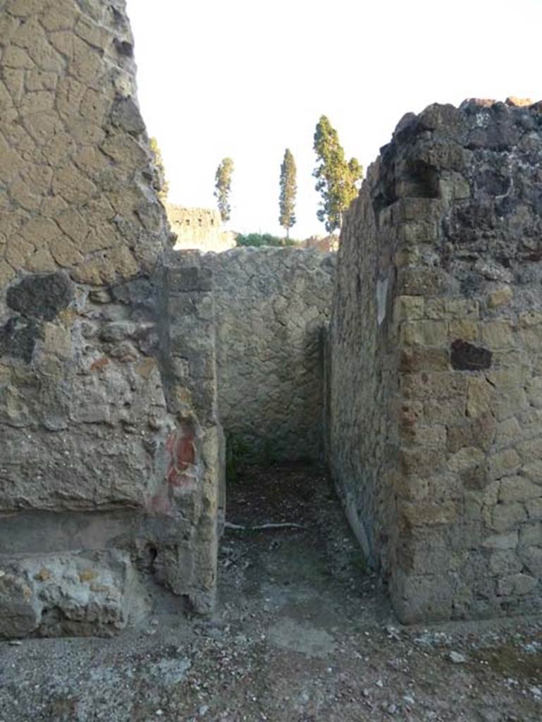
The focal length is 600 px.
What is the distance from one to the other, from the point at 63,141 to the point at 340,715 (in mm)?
2499

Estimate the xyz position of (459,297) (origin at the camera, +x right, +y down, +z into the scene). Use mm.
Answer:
(844, -283, 2678)

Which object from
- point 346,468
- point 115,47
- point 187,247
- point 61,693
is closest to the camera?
point 61,693

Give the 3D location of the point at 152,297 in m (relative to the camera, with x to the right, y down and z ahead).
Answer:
(-0.52, -0.28, 2.63)

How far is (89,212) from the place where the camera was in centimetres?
256

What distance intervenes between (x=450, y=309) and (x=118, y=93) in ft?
5.68

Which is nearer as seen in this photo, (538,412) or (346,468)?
(538,412)

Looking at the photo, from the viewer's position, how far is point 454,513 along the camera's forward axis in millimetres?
2711

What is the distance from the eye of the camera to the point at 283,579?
3.23 m

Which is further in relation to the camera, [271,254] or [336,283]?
[271,254]

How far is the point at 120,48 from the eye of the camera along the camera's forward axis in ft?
8.68

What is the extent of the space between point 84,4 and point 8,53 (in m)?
0.39

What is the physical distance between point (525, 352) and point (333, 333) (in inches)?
97.9

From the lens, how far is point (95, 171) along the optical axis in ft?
8.40

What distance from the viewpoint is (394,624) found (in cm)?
271

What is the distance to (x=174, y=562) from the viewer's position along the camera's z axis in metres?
2.66

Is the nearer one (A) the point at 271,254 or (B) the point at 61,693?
(B) the point at 61,693

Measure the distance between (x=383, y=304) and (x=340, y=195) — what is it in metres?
16.2

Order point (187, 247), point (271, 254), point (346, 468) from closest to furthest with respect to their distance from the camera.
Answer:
1. point (346, 468)
2. point (271, 254)
3. point (187, 247)

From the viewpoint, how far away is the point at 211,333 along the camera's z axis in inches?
104

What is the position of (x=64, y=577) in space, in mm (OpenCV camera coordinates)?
(-870, 913, 2516)

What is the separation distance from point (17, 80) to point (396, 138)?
170 cm

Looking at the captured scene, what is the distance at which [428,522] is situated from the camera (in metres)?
2.69
